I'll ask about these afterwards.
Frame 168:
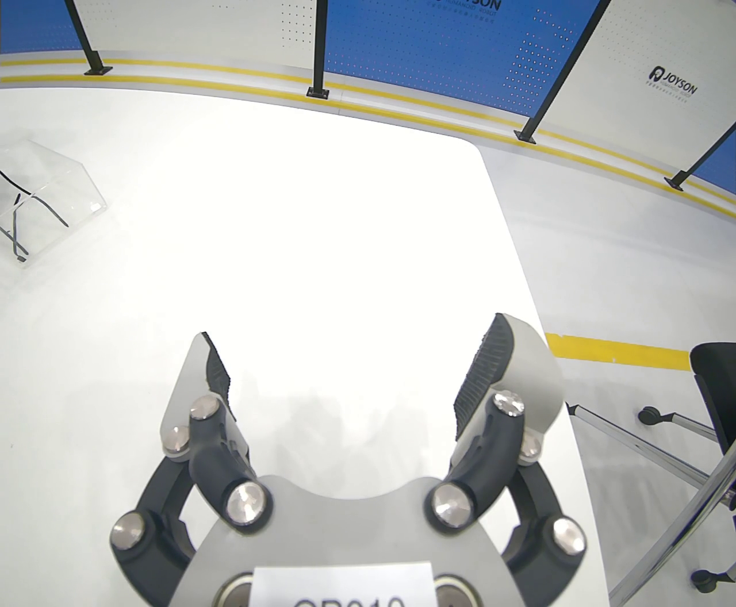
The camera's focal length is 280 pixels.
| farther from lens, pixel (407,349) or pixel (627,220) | pixel (627,220) |
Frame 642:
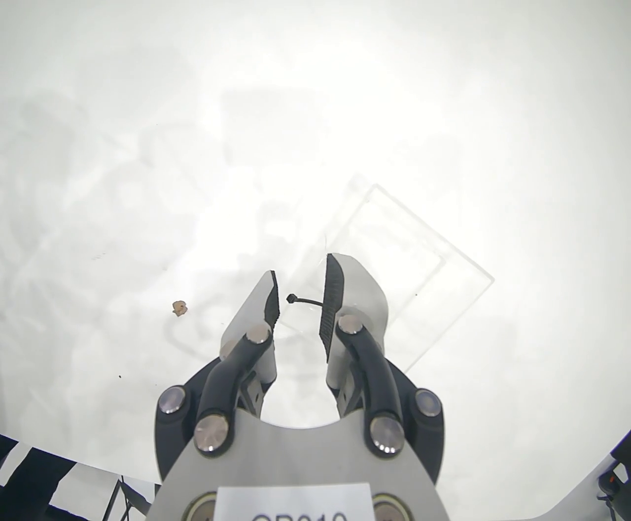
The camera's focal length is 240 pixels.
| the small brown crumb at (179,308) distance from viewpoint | 0.2 m |
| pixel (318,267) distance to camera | 0.2 m |
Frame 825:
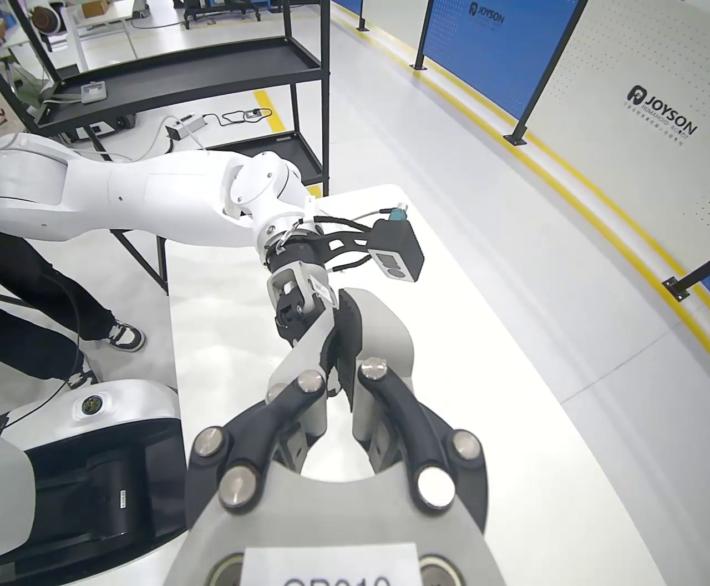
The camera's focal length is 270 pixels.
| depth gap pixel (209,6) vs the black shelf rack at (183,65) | 2.1 m |
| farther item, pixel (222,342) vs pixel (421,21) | pixel (421,21) |
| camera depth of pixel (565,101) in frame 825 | 1.4 m |
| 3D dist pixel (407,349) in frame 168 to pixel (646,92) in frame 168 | 3.0 m |
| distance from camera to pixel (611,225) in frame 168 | 1.6 m |
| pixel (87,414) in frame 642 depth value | 0.2 m |
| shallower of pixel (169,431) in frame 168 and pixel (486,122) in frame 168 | pixel (169,431) in frame 168 |
